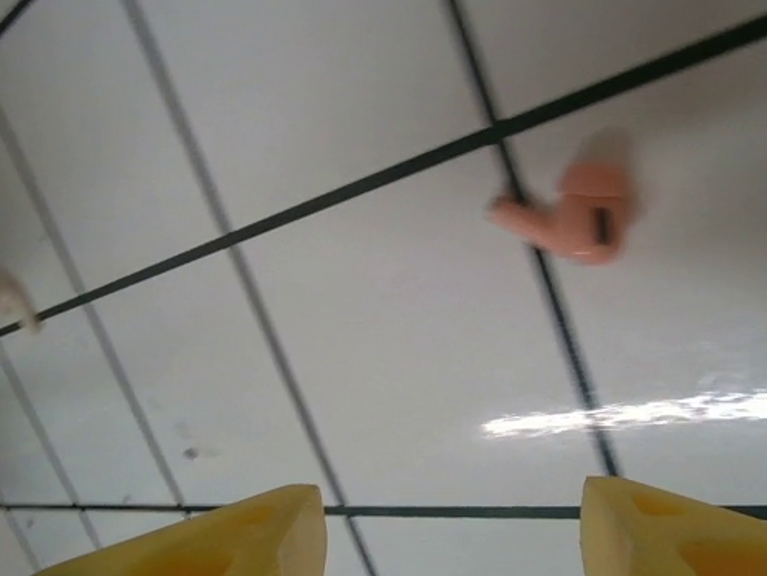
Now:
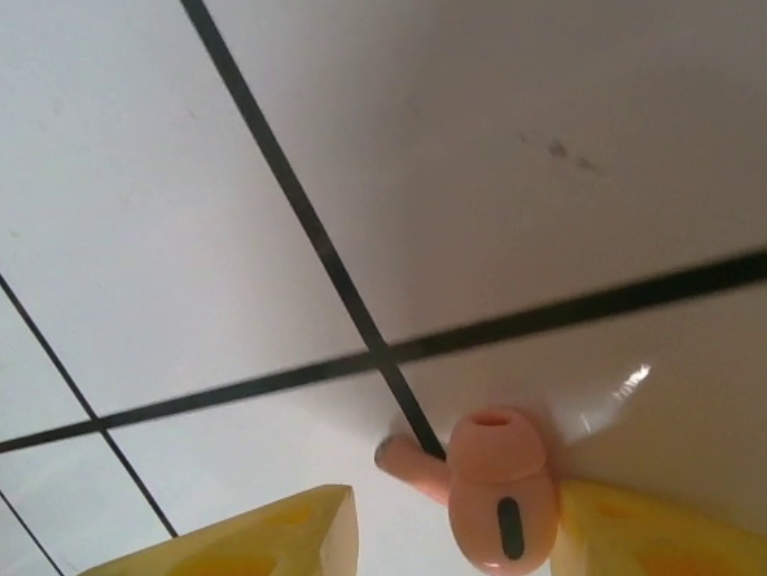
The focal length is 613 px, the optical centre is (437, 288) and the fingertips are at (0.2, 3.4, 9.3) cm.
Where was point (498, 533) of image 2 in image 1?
[592, 228]
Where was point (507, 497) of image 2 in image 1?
[602, 207]
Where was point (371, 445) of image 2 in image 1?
[476, 209]
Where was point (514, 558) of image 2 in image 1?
[601, 243]
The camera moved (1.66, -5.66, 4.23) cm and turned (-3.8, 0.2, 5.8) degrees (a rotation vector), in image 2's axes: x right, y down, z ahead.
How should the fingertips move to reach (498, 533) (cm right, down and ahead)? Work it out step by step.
In image 1: (592, 228)
Lens distortion: small
With the camera's turn undone = (592, 228) rotated by (3.8, -0.2, -5.8) degrees = (582, 171)
Disparity in y = 171 - 533 = -362 px
Pixels from centre = 171 - 288 = -117 px
Depth = (focal length * move down - pixels from centre * move ahead) / disparity = (613 * (-5.66) - (-117) * 4.23) / (-362) = (-3469.58 - (-494.91)) / (-362) = -2974.67 / (-362) = 8.2 cm
Right of the camera = (x - centre x) * depth / focal length = (498 - 437) * 8.2 / 613 = 0.8 cm
Down from the camera = (y - centre y) * depth / focal length = (533 - 288) * 8.2 / 613 = 3.3 cm
Offset = (right, down, depth) - fingertips = (0.8, 3.3, 8.2) - (0.2, 3.4, 9.3) = (0.6, -0.1, -1.1) cm
Between the fingers? yes
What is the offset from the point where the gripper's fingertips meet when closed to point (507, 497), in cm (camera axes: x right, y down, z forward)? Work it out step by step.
In image 1: (602, 207)
Lens distortion: small
With the camera's turn undone = (602, 207) rotated by (3.8, -0.2, -5.8) degrees = (590, 149)
Disparity in y = 149 - 497 = -348 px
Pixels from centre = 149 - 288 = -139 px
Depth = (focal length * move down - pixels from centre * move ahead) / disparity = (613 * (-5.66) - (-139) * 4.23) / (-348) = (-3469.58 - (-587.97)) / (-348) = -2881.61 / (-348) = 8.3 cm
Right of the camera = (x - centre x) * depth / focal length = (507 - 437) * 8.3 / 613 = 0.9 cm
Down from the camera = (y - centre y) * depth / focal length = (497 - 288) * 8.3 / 613 = 2.8 cm
Offset = (right, down, depth) - fingertips = (0.9, 2.8, 8.3) - (0.2, 3.4, 9.3) = (0.7, -0.6, -1.0) cm
Between the fingers? yes
